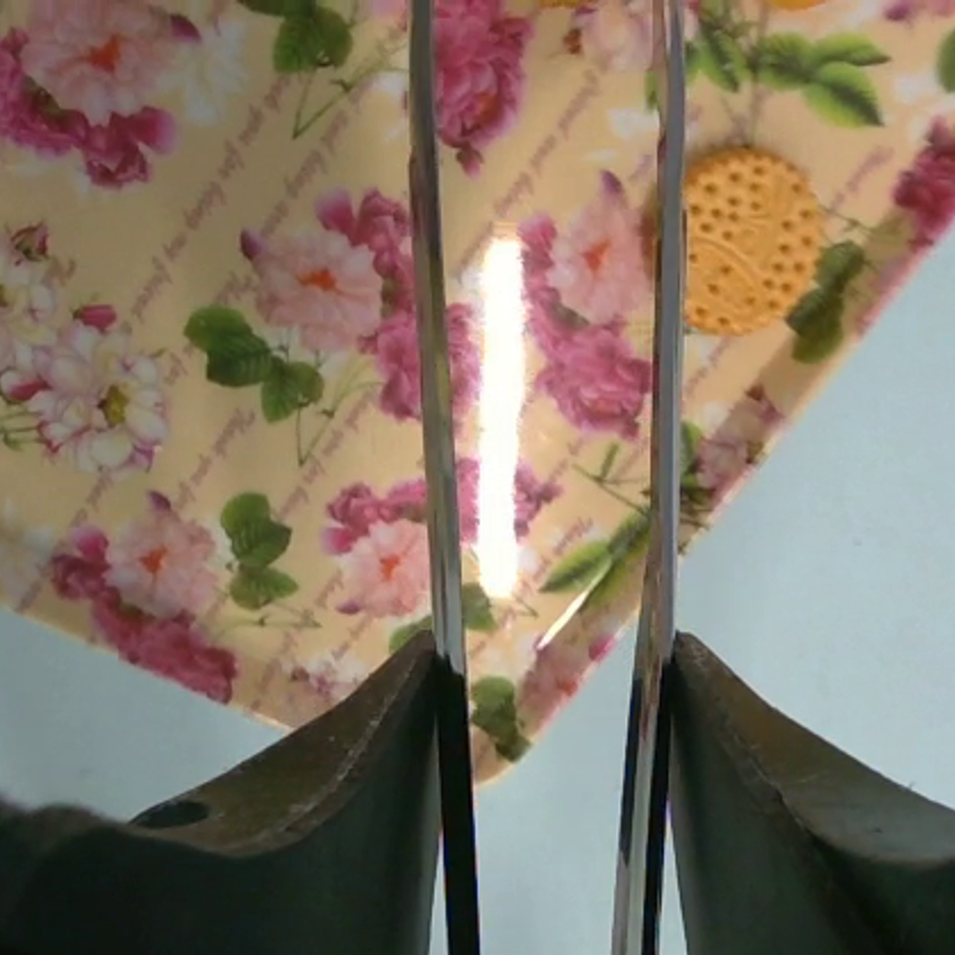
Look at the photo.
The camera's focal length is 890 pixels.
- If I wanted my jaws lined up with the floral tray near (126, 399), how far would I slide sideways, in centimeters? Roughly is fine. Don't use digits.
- Eleven centimetres to the left.
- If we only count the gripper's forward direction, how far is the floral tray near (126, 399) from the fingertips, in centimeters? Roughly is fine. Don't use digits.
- Nine centimetres.
